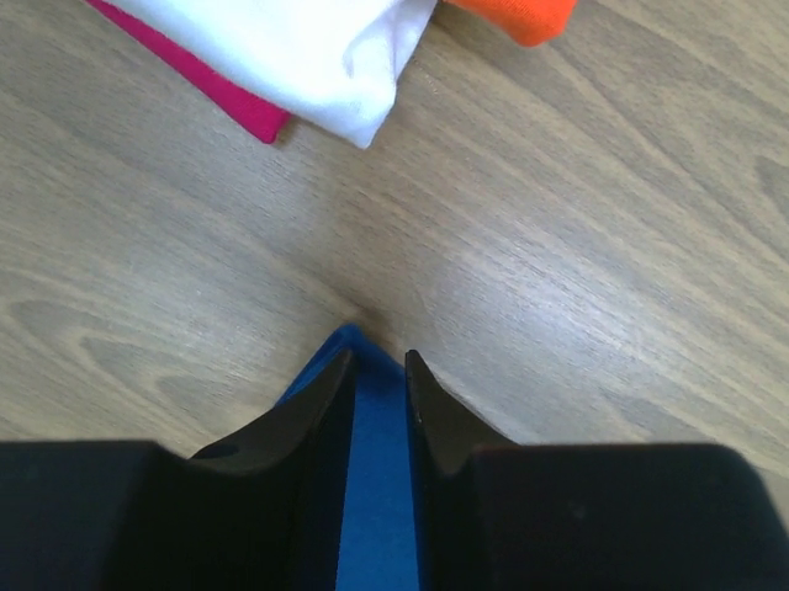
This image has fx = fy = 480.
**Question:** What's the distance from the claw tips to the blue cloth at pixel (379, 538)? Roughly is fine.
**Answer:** 3 in

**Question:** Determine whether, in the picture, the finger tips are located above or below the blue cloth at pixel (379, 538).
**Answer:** above

